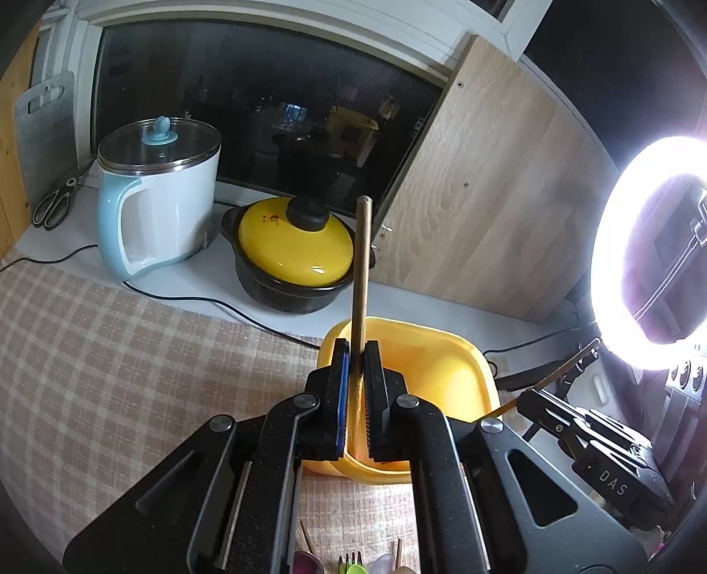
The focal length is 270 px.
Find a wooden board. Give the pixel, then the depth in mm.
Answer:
(486,198), 367 mm

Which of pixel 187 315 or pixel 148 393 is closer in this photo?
pixel 148 393

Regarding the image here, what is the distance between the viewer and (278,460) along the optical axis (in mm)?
53

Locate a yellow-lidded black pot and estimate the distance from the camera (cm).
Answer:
[294, 256], 28.2 cm

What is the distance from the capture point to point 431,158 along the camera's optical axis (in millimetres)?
321

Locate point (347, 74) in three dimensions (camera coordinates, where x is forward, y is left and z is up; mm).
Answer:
(319, 11, 306)

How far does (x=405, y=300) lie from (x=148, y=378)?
396 millimetres

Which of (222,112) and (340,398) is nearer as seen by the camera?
(340,398)

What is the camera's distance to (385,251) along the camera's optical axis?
0.403 m

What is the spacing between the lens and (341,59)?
0.301m

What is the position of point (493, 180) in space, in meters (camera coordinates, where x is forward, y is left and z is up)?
(0.348, -0.207, 0.148)

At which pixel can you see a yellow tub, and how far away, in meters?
(442,349), 0.214 meters

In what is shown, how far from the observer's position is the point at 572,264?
48.0 cm

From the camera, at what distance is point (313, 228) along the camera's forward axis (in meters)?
0.298

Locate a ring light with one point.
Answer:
[618,229]

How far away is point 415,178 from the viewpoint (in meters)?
0.336

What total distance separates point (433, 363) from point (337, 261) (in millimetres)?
159

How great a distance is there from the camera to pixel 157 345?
235mm

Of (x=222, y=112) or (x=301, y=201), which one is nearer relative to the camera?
(x=301, y=201)

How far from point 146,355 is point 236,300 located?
0.448 ft

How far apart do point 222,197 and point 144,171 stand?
22.8cm

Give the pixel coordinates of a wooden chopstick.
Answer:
(360, 273)
